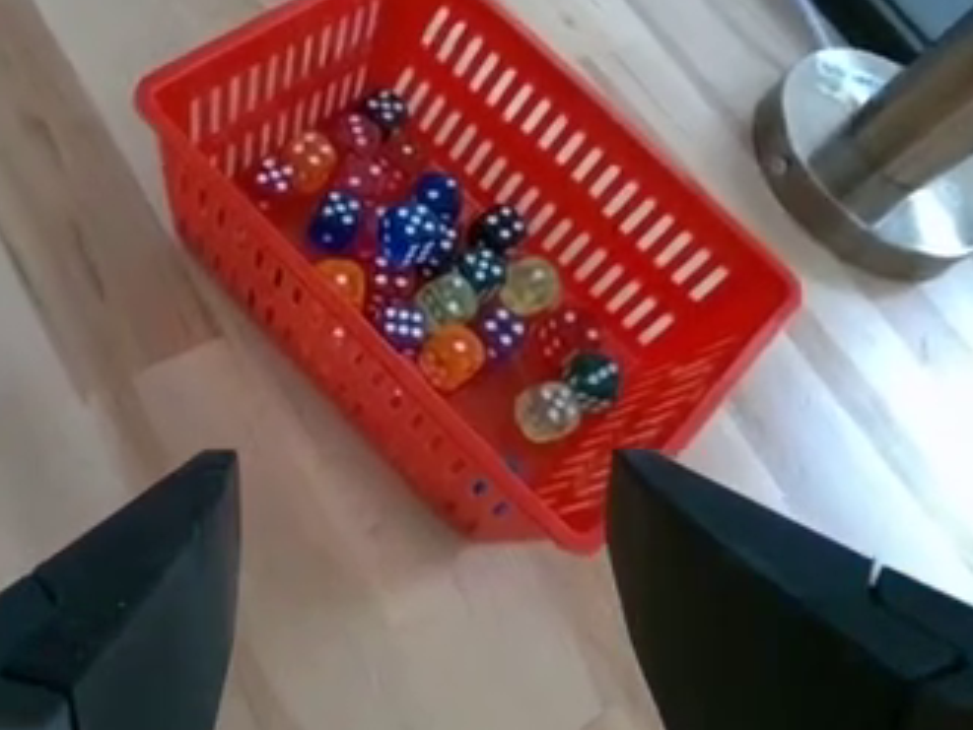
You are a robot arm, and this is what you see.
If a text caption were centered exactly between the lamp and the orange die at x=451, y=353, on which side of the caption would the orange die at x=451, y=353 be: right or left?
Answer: left
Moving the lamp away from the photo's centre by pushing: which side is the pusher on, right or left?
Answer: left
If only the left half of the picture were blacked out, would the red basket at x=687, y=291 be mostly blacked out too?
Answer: no
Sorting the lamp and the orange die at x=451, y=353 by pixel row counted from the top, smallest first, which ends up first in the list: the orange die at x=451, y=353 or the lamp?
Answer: the lamp
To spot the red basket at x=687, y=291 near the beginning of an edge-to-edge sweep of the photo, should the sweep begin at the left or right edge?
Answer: right
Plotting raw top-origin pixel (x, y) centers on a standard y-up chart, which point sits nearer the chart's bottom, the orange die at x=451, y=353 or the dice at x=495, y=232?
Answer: the dice
